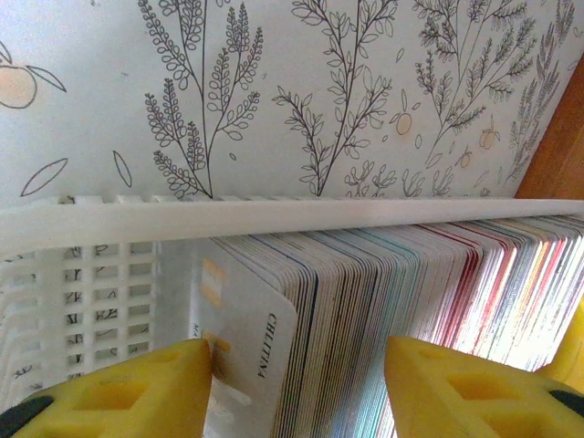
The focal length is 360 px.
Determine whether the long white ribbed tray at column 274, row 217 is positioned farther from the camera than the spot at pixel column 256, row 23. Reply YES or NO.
NO
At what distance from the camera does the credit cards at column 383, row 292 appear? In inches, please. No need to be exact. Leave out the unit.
3
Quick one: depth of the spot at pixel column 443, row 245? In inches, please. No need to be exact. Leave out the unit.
4
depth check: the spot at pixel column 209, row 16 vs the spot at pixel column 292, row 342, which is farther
spot at pixel column 209, row 16
